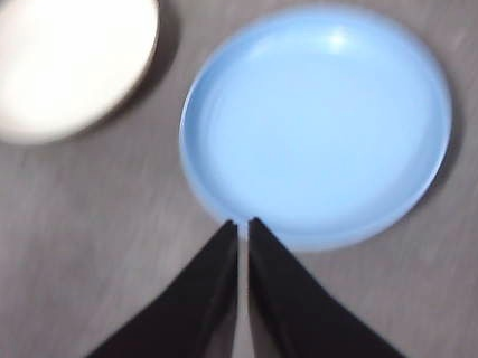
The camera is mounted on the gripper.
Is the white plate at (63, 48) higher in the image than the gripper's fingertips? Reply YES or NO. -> YES.
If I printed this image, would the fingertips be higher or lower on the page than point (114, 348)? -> The fingertips are higher in the image.
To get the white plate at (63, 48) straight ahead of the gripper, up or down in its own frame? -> Move down.
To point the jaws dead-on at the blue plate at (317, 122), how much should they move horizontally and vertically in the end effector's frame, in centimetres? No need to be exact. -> You'd move 6 cm to the right and 8 cm down.
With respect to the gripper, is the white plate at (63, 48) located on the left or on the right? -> Left.
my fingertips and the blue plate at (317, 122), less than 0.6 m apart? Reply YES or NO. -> YES.
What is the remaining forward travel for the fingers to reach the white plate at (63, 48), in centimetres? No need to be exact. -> 39 cm more.
